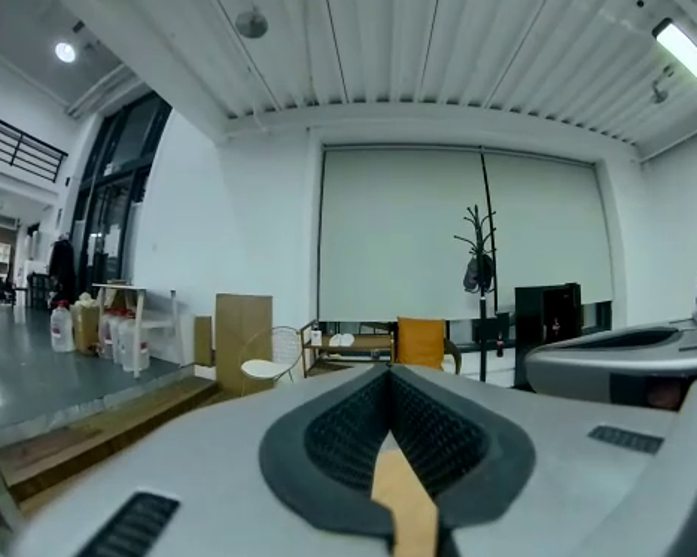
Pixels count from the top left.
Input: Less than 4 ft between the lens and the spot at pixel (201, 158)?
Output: No.
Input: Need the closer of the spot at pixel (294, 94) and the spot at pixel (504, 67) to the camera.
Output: spot at pixel (504, 67)
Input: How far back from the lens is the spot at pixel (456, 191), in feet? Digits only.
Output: 6.6
